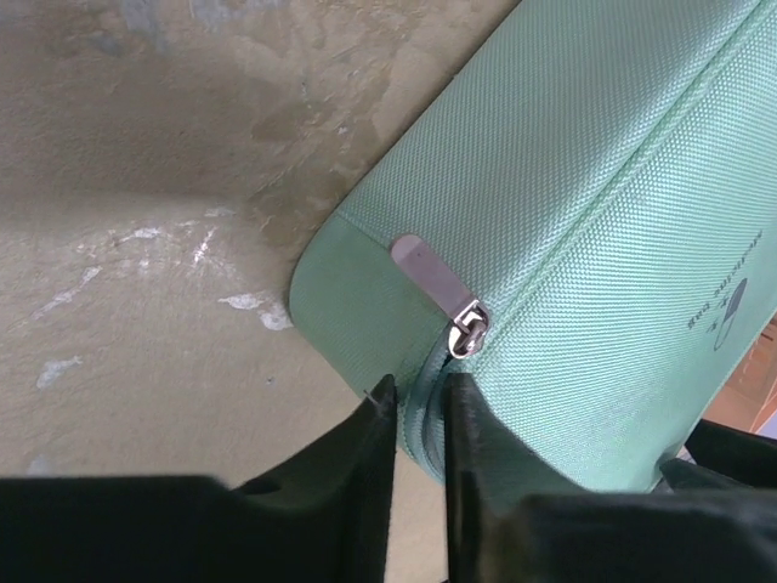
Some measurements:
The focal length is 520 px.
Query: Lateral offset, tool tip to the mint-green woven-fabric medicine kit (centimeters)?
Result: right by 5
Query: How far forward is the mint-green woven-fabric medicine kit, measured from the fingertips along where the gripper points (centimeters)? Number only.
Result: 5
